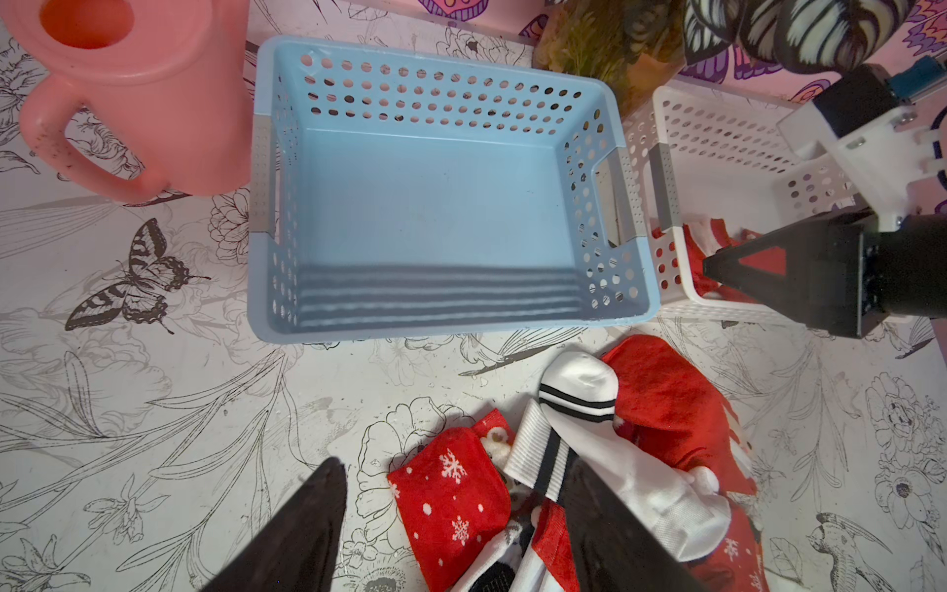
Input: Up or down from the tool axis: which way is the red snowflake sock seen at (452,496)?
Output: Down.
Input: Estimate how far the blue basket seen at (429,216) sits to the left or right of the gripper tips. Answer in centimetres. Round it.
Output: 3 centimetres to the left.
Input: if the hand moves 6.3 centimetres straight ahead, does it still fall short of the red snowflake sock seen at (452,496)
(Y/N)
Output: Y.
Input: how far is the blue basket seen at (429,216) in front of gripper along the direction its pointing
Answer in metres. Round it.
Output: About 0.26 metres.
